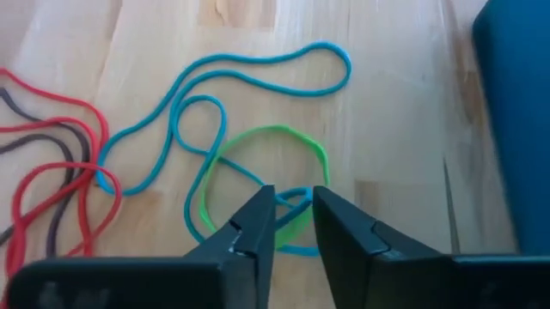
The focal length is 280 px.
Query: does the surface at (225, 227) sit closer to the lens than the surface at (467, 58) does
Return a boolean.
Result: True
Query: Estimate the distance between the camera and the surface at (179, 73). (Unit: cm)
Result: 14.5 cm
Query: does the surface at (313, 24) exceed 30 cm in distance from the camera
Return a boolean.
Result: False
